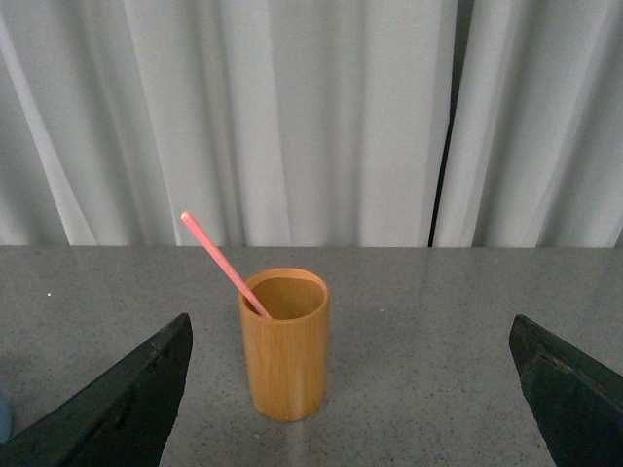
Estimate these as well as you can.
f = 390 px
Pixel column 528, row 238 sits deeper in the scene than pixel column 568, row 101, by 12 cm.
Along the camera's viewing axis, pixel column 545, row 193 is 60 cm out.
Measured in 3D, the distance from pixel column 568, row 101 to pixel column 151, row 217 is 68 cm.
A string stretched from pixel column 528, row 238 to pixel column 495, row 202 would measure 8 cm.
